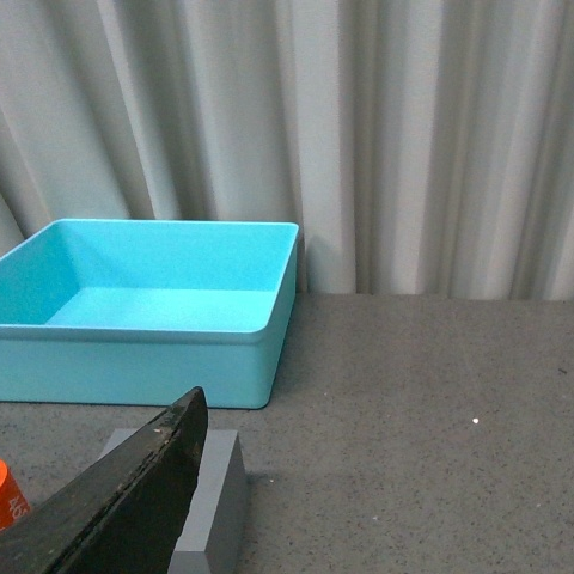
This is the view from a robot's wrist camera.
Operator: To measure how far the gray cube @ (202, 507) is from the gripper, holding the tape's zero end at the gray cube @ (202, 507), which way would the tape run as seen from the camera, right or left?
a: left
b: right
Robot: b
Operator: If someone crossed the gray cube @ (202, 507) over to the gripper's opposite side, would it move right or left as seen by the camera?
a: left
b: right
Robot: b
